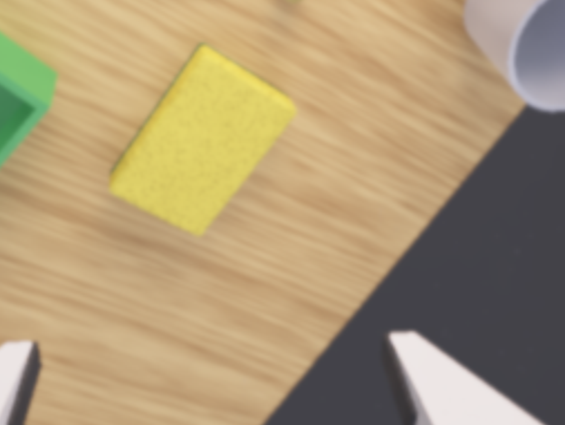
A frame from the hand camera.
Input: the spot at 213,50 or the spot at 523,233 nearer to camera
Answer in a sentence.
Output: I'd say the spot at 213,50.
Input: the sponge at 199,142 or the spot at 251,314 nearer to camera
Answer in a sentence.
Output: I'd say the sponge at 199,142.
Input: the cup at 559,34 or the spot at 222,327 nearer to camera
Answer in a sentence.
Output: I'd say the cup at 559,34.
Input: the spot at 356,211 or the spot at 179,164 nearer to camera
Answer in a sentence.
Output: I'd say the spot at 179,164.
